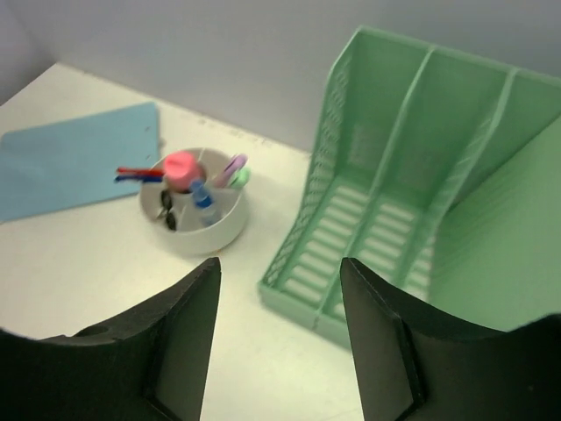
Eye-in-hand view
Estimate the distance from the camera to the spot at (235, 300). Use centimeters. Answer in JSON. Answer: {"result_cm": 50.0}
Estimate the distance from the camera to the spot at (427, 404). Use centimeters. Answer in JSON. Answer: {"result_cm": 6.4}
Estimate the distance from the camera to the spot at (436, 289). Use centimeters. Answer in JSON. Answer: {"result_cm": 48.1}
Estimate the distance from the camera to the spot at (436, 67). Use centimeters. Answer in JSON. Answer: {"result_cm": 36.2}
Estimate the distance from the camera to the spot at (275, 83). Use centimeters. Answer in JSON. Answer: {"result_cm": 54.1}
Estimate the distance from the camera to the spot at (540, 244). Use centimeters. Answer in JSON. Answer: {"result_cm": 30.7}
